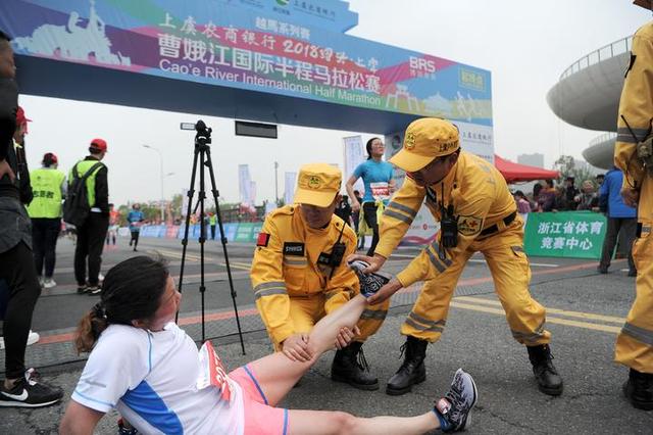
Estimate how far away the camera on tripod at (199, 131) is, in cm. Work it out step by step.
Opposite edges: (183, 122), (209, 144)
Actual span ≈ 25.0 cm
Apparent span = sqrt((209 - 183)^2 + (144 - 122)^2) = 34 px
Focal length ≈ 450 px
Distance from the camera = focal length * actual span / apparent span = 450 * 25.0 / 34 = 330.9 cm
